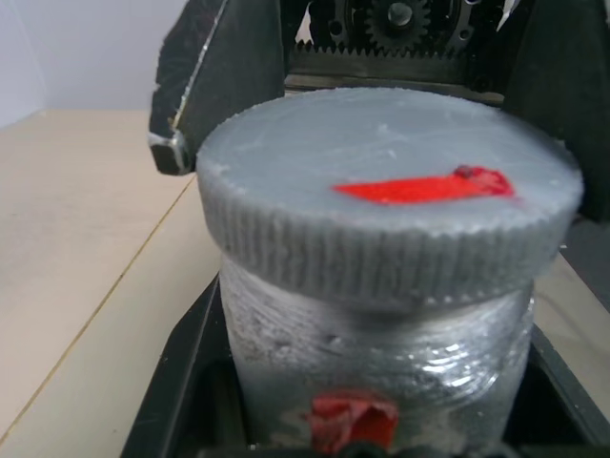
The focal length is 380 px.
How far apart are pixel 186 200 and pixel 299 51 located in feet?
1.188

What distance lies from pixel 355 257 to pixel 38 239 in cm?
42.8

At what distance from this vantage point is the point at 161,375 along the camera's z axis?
59 millimetres

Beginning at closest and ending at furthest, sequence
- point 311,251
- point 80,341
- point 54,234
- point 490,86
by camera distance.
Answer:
point 311,251 < point 490,86 < point 80,341 < point 54,234

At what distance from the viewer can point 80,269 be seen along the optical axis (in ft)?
1.116

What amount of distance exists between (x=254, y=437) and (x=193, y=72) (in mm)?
59

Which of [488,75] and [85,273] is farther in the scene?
[85,273]

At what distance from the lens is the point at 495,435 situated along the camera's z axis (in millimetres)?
61

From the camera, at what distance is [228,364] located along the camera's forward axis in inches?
2.43

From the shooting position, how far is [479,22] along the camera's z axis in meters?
0.092

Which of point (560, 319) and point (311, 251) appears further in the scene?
point (560, 319)

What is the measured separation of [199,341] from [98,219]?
0.400 metres

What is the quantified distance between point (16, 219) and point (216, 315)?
453 mm

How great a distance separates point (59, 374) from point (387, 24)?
0.289 metres

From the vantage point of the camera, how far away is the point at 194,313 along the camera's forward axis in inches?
2.70

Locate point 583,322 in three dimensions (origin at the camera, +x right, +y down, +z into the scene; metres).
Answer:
(0.214, 0.070, 0.285)

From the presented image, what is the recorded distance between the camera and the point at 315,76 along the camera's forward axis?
0.329 ft

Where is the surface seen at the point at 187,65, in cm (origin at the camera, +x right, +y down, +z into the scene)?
(-1.7, -2.4, 5.5)

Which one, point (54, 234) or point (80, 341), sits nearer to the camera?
point (80, 341)

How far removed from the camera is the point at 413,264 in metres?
0.049

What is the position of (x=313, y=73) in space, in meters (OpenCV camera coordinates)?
(0.002, -0.042, 0.100)

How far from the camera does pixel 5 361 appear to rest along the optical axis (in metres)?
0.262

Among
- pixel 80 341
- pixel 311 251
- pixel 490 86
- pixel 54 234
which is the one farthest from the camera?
pixel 54 234
